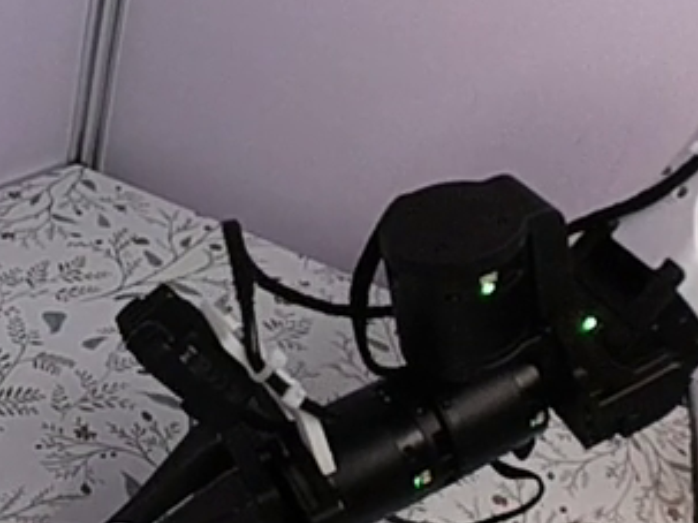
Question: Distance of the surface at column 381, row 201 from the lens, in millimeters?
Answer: Somewhere near 808 mm.

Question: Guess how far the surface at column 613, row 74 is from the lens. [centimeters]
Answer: Looks like 69 cm.

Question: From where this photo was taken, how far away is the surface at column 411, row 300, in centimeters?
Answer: Estimated at 30 cm.

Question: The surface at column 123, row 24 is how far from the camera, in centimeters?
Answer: About 84 cm from the camera.

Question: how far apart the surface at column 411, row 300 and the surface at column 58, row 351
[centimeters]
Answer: It comes to 33 cm.

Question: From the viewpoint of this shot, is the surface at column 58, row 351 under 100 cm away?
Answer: yes

